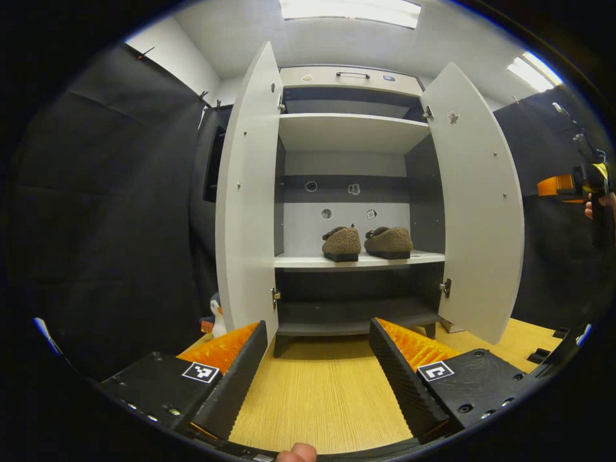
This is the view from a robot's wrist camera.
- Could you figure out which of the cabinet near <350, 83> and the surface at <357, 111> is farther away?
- The more distant is the surface at <357, 111>.
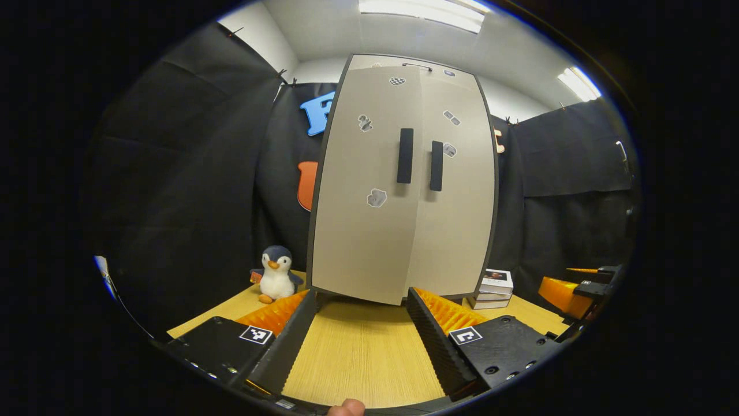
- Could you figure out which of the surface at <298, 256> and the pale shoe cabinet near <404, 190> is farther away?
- The more distant is the surface at <298, 256>.
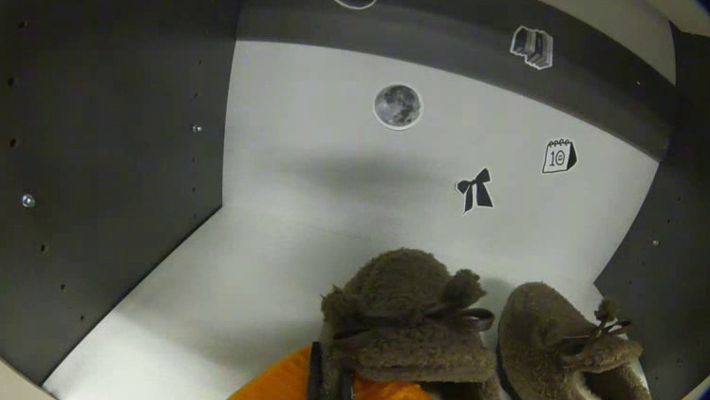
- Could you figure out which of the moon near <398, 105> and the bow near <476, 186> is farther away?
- The more distant is the bow.
